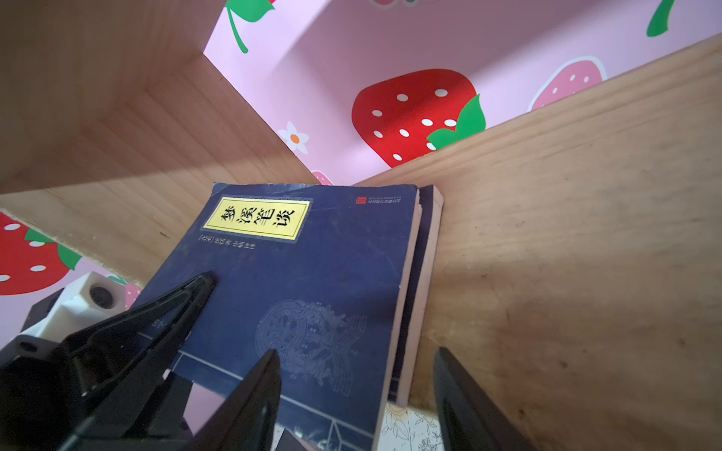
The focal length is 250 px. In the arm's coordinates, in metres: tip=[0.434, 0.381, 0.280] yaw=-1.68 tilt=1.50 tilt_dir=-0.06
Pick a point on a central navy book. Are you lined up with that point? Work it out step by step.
Central navy book: pixel (307, 251)
Going straight down, the gripper lands at: (416, 413)
Error right in the picture ~ -0.031 m
Error up in the picture ~ 0.078 m
Picture right, in the arm's axes = (cos(yaw), sin(yaw)) = (cos(-1.68), sin(-1.68)) = (-0.109, -0.994)
Picture up, in the arm's axes = (-sin(yaw), cos(yaw)) = (0.994, -0.109)
Move = error right * picture right + error up * picture up = -0.031 * (-0.109, -0.994) + 0.078 * (0.994, -0.109) = (0.081, 0.022) m
Target = tip + move = (0.434, 0.381) + (0.081, 0.022) = (0.515, 0.403) m
Length of the move = sqrt(0.081**2 + 0.022**2) = 0.084 m
Lined up (within 0.02 m)? 0.084 >= 0.02, so no
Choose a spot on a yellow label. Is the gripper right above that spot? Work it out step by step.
Yellow label: pixel (272, 218)
Going straight down, the gripper lands at: (416, 413)
Error right in the picture ~ -0.052 m
Error up in the picture ~ 0.110 m
Picture right, in the arm's axes = (cos(yaw), sin(yaw)) = (cos(-1.68), sin(-1.68)) = (-0.109, -0.994)
Picture up, in the arm's axes = (-sin(yaw), cos(yaw)) = (0.994, -0.109)
Move = error right * picture right + error up * picture up = -0.052 * (-0.109, -0.994) + 0.110 * (0.994, -0.109) = (0.115, 0.040) m
Target = tip + move = (0.434, 0.381) + (0.115, 0.040) = (0.549, 0.421) m
Length of the move = sqrt(0.115**2 + 0.040**2) = 0.122 m
Lined up (within 0.02 m)? 0.122 >= 0.02, so no
